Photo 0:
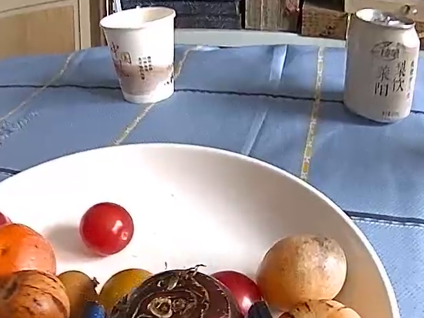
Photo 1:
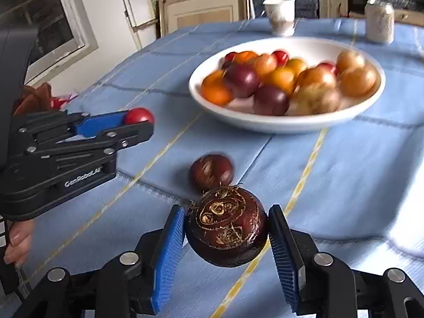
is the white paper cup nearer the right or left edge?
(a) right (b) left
(a) right
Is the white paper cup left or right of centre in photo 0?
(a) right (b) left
(b) left
